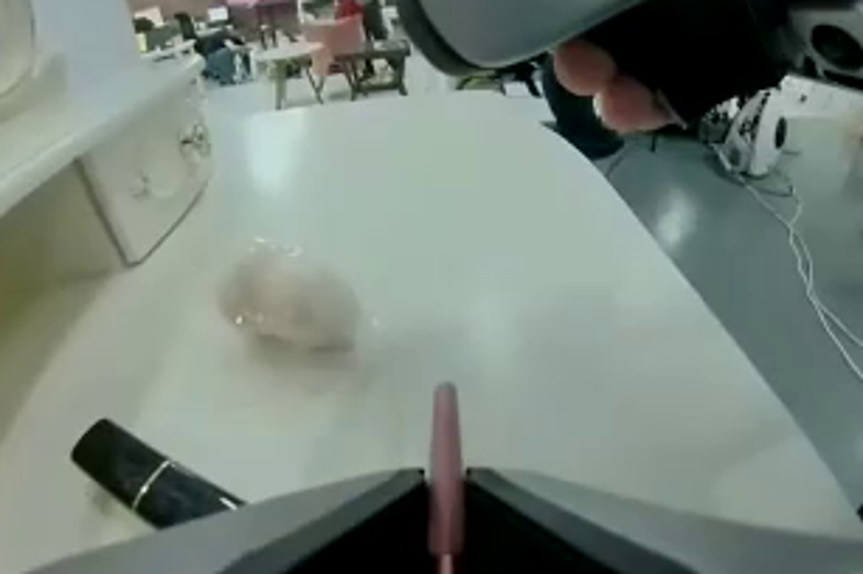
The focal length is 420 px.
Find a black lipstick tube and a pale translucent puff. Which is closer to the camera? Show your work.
Black lipstick tube: at (156, 471), depth ≈ 10.5 cm
Pale translucent puff: at (285, 288), depth ≈ 15.3 cm
Comparison: 10.5 < 15.3
Closer to the camera: black lipstick tube
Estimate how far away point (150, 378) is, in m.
0.158
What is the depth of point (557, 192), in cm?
27.3
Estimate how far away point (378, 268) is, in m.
0.214
